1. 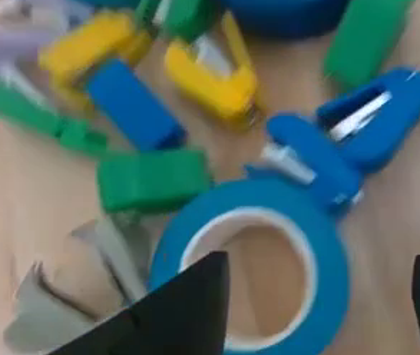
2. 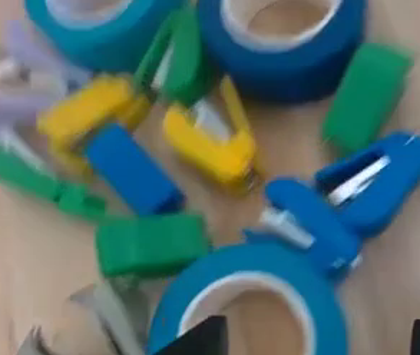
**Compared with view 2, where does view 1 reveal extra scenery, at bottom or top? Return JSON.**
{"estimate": "bottom"}

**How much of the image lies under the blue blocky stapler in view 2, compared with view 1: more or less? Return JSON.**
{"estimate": "less"}

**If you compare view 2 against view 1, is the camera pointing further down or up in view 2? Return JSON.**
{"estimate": "up"}

